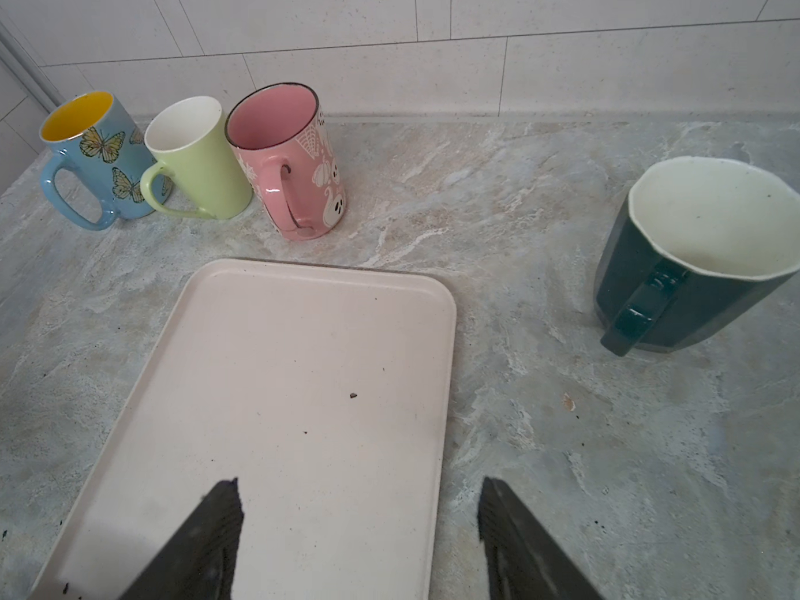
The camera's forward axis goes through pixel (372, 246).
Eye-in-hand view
Give me the position of the handle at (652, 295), taking the gripper's closed fingertip point as the reference, in centimeters along the camera axes (x right, y down, z forward). Answer: (15.9, -4.3, 11.2)
